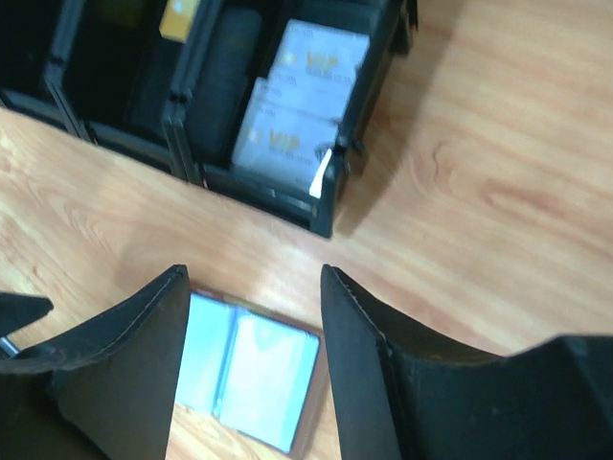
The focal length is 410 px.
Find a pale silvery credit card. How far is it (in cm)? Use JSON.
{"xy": [322, 52], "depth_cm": 31.4}
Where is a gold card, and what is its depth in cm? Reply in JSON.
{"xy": [178, 18], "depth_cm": 36.4}
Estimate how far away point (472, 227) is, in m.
0.278
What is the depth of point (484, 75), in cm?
27.7
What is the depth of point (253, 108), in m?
0.332
